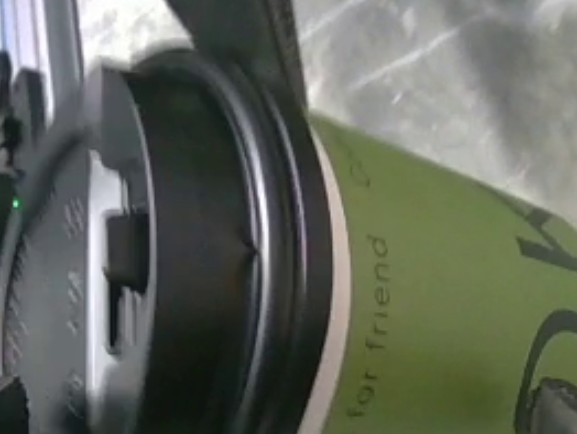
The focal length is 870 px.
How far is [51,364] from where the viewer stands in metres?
0.144

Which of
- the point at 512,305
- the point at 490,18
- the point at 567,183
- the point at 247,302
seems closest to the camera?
the point at 247,302

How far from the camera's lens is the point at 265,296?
4.62 inches

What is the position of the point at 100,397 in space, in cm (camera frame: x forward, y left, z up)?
(12.6, 2.7, -2.6)

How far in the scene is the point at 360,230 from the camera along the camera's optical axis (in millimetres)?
124

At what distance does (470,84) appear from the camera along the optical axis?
0.800 ft

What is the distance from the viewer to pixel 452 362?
136 millimetres

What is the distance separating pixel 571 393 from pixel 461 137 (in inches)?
4.84

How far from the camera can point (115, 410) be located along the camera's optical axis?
0.396 feet

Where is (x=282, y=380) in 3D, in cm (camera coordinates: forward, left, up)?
(12.0, 0.1, -2.3)

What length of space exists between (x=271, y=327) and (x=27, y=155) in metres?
0.431

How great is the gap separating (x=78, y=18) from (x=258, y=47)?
0.350m

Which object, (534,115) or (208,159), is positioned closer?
(208,159)

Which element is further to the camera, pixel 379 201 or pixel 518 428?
pixel 518 428

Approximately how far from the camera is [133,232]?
12.1 cm

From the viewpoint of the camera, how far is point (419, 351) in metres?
0.132

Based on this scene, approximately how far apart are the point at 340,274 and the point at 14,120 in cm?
45.7

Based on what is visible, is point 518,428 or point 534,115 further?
point 534,115

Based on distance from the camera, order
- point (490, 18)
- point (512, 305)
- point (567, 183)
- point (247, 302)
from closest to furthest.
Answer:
point (247, 302) < point (512, 305) < point (567, 183) < point (490, 18)

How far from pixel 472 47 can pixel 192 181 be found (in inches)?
5.84

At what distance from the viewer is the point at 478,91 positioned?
24.1 centimetres

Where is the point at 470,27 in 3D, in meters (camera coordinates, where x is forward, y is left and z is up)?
(0.247, -0.051, 0.053)

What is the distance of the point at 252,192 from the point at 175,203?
0.011 metres
